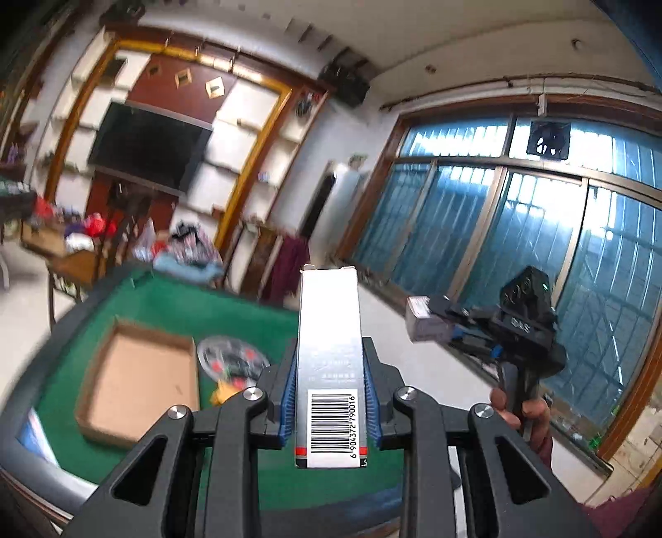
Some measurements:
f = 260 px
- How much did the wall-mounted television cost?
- Can't tell from the photo
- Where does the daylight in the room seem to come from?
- It comes in through the large windows on the right.
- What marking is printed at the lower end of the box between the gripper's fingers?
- A black-and-white barcode with digits
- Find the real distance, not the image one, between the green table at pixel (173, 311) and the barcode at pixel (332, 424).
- approx 0.70 m
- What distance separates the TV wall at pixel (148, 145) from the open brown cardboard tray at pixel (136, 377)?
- Close to 2.30 m.
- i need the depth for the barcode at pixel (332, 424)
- It's 0.09 m away.
